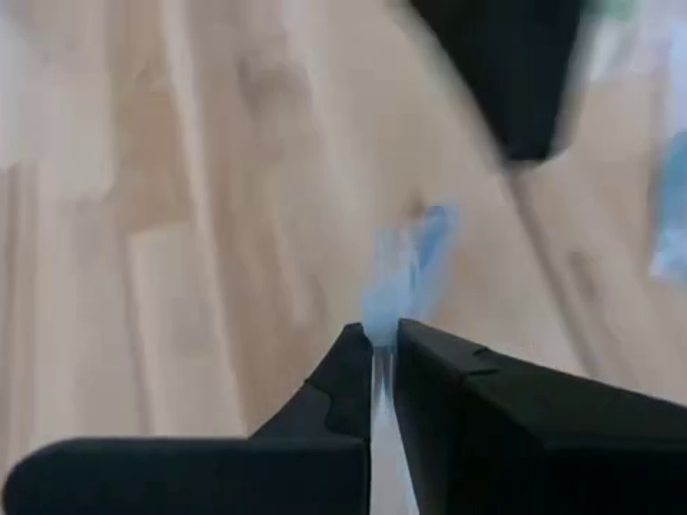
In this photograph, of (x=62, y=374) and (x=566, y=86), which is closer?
(x=566, y=86)

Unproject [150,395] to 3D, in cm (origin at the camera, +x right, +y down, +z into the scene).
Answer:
(-10.4, 7.5, 24.7)

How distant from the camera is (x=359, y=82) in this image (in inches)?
11.56

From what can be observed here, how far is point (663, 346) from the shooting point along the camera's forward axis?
9.09 inches

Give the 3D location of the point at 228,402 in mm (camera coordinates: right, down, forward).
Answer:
(-61, 77, 242)

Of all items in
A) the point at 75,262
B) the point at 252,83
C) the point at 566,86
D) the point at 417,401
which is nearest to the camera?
the point at 417,401

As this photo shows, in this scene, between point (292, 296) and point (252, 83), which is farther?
point (252, 83)

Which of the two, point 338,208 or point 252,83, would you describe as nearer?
point 338,208

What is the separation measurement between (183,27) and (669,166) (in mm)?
317

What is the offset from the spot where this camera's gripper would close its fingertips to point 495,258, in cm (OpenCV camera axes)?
(7.4, -1.9, 14.2)

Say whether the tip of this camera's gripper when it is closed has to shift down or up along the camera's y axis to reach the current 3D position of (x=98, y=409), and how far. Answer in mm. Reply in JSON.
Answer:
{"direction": "down", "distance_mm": 64}

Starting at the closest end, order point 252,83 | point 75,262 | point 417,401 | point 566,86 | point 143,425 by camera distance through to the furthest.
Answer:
point 417,401 < point 566,86 < point 143,425 < point 75,262 < point 252,83

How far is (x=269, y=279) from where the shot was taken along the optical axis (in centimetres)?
26.0

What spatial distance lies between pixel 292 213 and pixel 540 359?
6.06 inches

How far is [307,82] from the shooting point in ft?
0.98

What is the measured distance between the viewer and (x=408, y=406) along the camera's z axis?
0.07 m

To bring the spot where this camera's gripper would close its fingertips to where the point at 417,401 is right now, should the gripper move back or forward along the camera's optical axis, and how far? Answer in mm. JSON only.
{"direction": "back", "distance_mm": 41}

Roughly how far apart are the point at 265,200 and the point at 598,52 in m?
0.22

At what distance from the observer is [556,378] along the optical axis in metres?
0.06

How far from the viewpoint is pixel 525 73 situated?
96 millimetres

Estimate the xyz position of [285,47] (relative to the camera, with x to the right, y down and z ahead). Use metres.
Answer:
(-0.039, -0.140, 0.307)

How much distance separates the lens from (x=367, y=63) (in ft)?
0.97

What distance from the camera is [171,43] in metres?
0.32

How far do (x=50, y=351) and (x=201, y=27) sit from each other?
0.23m

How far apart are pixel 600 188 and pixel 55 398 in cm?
32.3

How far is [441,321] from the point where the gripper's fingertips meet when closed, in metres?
0.14

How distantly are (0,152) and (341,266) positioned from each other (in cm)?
24.7
